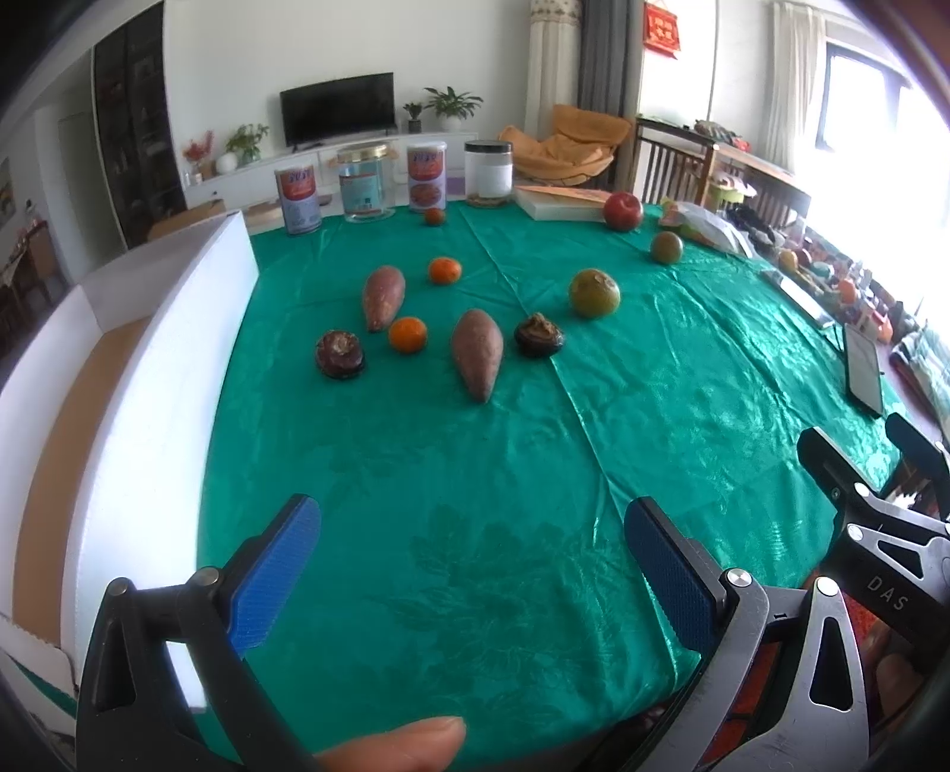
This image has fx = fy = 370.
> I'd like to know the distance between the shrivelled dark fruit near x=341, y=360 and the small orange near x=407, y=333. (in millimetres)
58
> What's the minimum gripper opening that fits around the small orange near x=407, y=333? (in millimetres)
32
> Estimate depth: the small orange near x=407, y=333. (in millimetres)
290
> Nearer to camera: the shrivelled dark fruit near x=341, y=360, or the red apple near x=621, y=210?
shrivelled dark fruit
